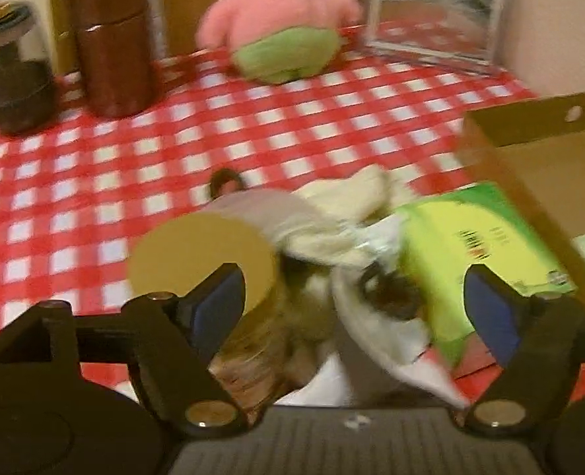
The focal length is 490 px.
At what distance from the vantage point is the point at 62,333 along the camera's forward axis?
0.290 feet

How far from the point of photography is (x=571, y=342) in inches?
2.94

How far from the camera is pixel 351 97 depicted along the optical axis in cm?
64.0

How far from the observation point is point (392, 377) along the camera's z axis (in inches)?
10.29

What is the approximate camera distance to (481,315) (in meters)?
0.126

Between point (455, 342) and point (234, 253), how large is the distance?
0.166 metres

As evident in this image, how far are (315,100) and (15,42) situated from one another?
1.396 feet

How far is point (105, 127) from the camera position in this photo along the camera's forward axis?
61.7 cm

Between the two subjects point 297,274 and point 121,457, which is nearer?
point 121,457

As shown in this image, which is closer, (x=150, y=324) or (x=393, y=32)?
(x=150, y=324)

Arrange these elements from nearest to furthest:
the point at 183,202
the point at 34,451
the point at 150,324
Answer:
the point at 34,451 → the point at 150,324 → the point at 183,202

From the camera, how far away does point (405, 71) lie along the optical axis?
2.243ft

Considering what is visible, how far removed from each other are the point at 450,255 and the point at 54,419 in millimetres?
320

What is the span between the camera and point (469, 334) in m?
0.309

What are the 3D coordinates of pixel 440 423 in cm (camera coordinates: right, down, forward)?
(1.9, 2.6, 6.1)

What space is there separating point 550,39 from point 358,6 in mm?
292

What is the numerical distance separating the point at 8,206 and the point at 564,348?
0.584 meters

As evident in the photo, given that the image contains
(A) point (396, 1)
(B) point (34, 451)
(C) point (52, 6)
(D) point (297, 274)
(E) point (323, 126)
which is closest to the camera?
(B) point (34, 451)

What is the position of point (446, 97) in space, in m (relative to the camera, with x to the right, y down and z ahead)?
(0.212, -0.191, 0.637)

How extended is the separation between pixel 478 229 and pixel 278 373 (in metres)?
0.184

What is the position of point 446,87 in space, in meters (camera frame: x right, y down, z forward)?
(0.216, -0.210, 0.651)

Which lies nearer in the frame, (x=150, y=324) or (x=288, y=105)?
(x=150, y=324)

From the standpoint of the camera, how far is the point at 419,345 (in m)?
0.363
